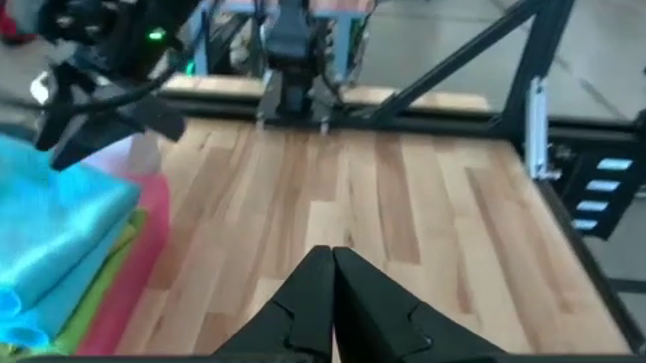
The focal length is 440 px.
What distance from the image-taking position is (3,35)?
3.284 m

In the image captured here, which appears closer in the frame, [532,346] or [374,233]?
[532,346]

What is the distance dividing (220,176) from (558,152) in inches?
21.39

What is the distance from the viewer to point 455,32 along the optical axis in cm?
368.0

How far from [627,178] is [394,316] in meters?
0.835

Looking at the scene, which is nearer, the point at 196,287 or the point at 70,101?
the point at 70,101

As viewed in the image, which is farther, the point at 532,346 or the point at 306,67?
the point at 306,67

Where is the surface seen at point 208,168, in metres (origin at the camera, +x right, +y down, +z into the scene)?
(-0.167, -0.019, 0.623)

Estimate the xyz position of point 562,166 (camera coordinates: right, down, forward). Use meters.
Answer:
(0.396, -0.024, 0.741)

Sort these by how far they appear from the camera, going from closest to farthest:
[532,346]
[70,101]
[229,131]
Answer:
[70,101]
[532,346]
[229,131]

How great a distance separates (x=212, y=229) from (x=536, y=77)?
20.59 inches

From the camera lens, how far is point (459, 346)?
0.199 ft

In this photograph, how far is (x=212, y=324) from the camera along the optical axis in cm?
40.3

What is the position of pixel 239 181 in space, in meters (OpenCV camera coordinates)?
(-0.117, 0.000, 0.599)

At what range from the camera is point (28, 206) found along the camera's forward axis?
37.9 cm

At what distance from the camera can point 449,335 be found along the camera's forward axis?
6.4 centimetres

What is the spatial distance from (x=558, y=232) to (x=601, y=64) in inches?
128.63

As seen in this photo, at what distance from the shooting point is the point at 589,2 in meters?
4.771

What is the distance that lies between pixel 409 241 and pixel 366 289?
0.452m

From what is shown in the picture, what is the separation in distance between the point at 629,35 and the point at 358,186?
4.299 m

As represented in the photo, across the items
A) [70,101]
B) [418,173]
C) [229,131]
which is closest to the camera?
[70,101]

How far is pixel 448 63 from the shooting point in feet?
2.246

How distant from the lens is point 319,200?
57.5 cm
